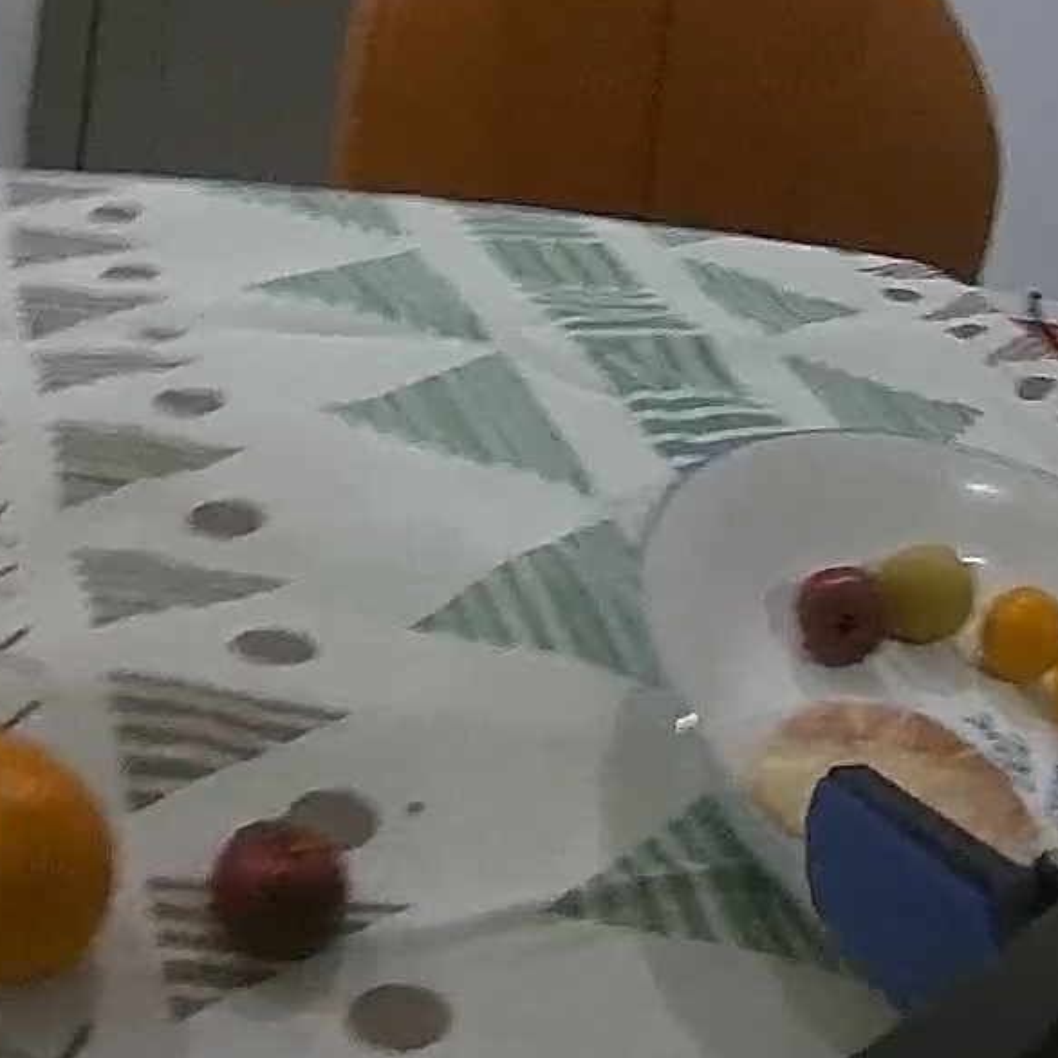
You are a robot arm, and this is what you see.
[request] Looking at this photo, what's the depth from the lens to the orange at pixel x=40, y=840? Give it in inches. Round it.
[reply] Approximately 8 inches.
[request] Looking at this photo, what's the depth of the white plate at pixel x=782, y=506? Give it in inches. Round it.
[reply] Approximately 13 inches.
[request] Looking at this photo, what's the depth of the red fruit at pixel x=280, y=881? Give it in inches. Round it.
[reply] Approximately 9 inches.
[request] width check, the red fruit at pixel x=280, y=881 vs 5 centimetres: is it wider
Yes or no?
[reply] No.
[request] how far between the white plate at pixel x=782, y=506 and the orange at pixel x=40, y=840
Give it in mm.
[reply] Approximately 208 millimetres.
